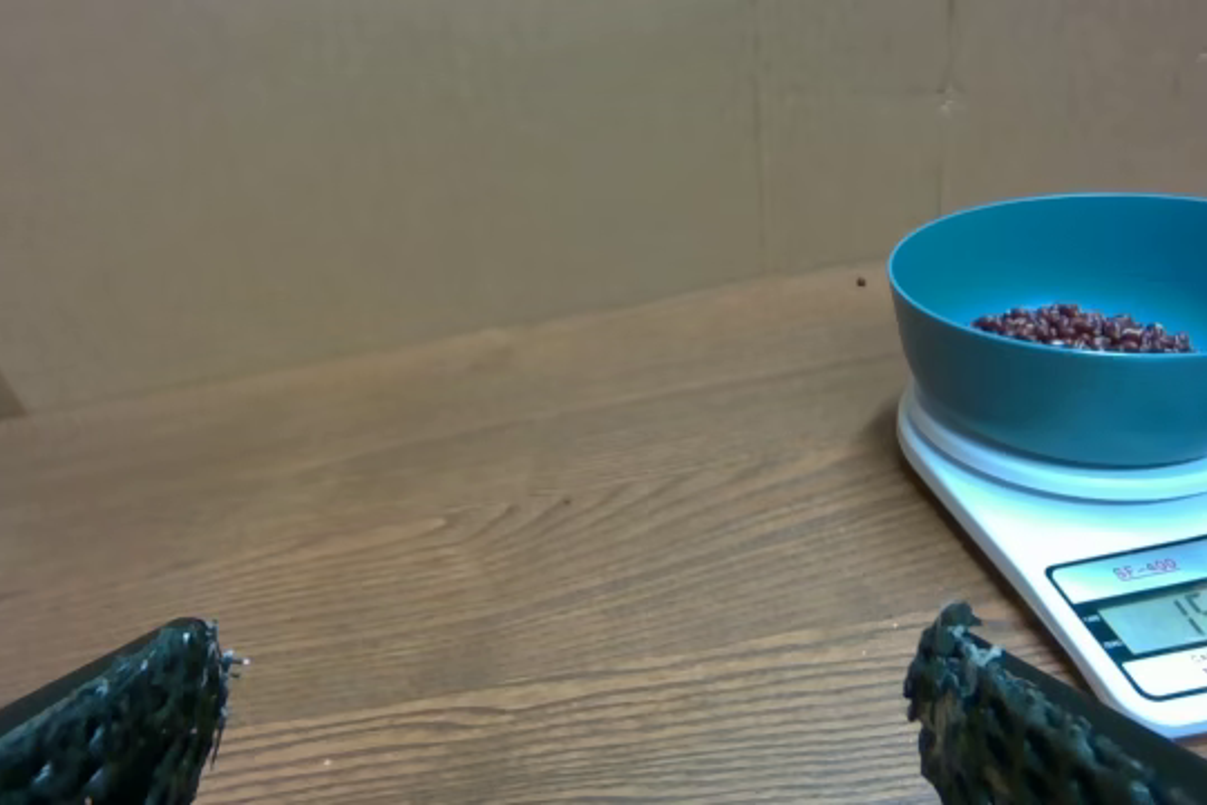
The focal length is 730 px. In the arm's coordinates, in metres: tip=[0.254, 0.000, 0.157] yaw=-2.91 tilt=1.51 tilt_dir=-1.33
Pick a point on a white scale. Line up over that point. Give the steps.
White scale: pixel (1141, 555)
Going straight down, the gripper lands: below the picture
Offset right in the picture ≈ 0.192 m
Offset up in the picture ≈ 0.140 m
Picture right, in the arm's axes = (cos(yaw), sin(yaw)) = (cos(-2.91), sin(-2.91)) = (-0.973, -0.230)
Picture up, in the arm's axes = (-sin(yaw), cos(yaw)) = (0.230, -0.973)
Move = offset right × picture right + offset up × picture up = 0.192 × (-0.973, -0.230) + 0.140 × (0.230, -0.973) = (-0.155, -0.180) m
Target = tip + move = (0.254, 0.000) + (-0.155, -0.180) = (0.099, -0.180) m
Length of the move = √((-0.155)² + (-0.180)²) = 0.238 m
Lined up before the move (within 0.02 m)? 0.238 ≥ 0.02, so no
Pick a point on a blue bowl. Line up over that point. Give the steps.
Blue bowl: pixel (1174, 260)
Going straight down, the gripper lands: below the picture
Offset right in the picture ≈ 0.278 m
Offset up in the picture ≈ 0.268 m
Picture right, in the arm's axes = (cos(yaw), sin(yaw)) = (cos(-2.91), sin(-2.91)) = (-0.973, -0.230)
Picture up, in the arm's axes = (-sin(yaw), cos(yaw)) = (0.230, -0.973)
Move = offset right × picture right + offset up × picture up = 0.278 × (-0.973, -0.230) + 0.268 × (0.230, -0.973) = (-0.209, -0.325) m
Target = tip + move = (0.254, 0.000) + (-0.209, -0.325) = (0.045, -0.325) m
Length of the move = √((-0.209)² + (-0.325)²) = 0.386 m
Lined up before the move (within 0.02 m)? 0.386 ≥ 0.02, so no
